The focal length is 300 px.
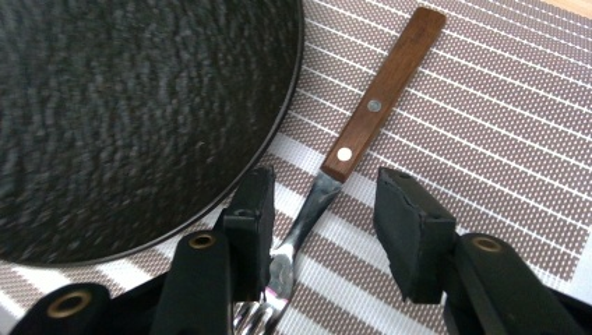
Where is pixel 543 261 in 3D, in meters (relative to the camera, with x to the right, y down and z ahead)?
(0.107, 0.041, 0.130)

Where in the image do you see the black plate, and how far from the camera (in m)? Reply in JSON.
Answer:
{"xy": [127, 117], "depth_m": 0.155}

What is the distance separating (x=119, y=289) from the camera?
145 millimetres

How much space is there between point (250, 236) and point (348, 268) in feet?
0.265

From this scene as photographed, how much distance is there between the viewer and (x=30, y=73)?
0.550 ft

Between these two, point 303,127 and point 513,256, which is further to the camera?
point 303,127

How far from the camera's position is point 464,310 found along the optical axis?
6.6cm

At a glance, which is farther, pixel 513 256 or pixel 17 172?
pixel 17 172

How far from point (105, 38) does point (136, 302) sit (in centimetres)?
16.3

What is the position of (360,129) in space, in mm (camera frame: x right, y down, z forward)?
(30, -18, 141)

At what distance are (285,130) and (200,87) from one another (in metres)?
0.048

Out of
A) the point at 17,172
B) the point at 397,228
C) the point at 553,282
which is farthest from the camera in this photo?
the point at 17,172

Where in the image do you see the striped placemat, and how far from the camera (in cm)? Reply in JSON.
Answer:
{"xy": [490, 117], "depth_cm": 14.6}

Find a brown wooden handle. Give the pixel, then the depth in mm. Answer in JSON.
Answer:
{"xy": [387, 77], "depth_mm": 145}

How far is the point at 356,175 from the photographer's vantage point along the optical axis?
0.480ft

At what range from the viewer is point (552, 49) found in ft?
0.493

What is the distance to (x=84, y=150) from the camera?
0.505 ft

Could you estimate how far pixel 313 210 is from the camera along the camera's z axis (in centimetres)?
14.1

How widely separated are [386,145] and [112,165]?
0.135 metres

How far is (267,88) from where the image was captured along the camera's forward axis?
0.139 metres
